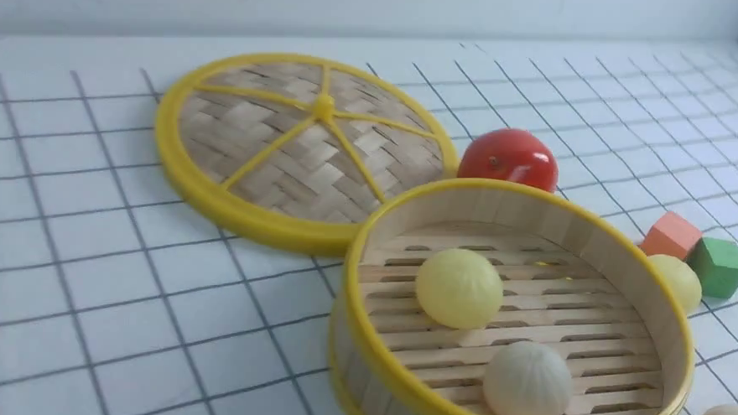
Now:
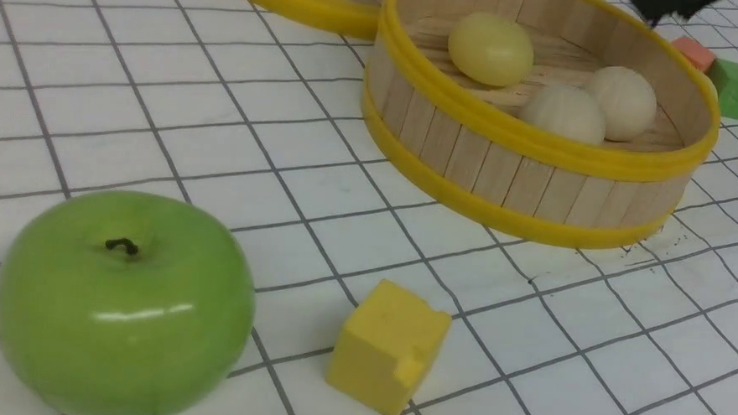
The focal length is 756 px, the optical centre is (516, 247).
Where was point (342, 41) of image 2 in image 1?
[312, 264]
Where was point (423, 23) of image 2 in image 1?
[393, 245]
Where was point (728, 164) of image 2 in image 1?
[712, 366]
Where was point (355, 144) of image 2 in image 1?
[316, 408]
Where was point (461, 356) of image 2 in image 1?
out of view
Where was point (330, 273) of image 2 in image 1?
out of view
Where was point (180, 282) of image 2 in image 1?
out of view
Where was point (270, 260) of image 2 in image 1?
out of view
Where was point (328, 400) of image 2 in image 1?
out of view
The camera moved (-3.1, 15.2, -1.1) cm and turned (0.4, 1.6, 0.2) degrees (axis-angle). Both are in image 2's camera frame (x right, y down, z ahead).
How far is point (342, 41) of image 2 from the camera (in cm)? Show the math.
Match in image 1: (312, 264)
Lens distortion: small
Without the rotation = (312, 264) rotated by (-0.4, -1.6, -0.2) degrees = (289, 270)
Parallax in y = 270 − 41 = 229 px
Pixels from centre = 270 − 247 = 23 px
Depth = (focal length × move down − pixels from centre × move ahead) / parallax = (756 × 15.2 − 23 × (-1.1)) / 229 = (11491.2 − (-25.3)) / 229 = 11516.5 / 229 = 50.3 cm
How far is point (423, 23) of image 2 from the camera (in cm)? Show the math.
Match in image 1: (393, 245)
Lens distortion: small
Without the rotation = (393, 245) rotated by (-0.4, -1.6, -0.2) degrees = (371, 251)
Parallax in y = 251 − 23 = 228 px
Pixels from centre = 251 − 247 = 4 px
Depth = (focal length × move down − pixels from centre × move ahead) / parallax = (756 × 15.2 − 4 × (-1.1)) / 228 = (11491.2 − (-4.4)) / 228 = 11495.6 / 228 = 50.4 cm
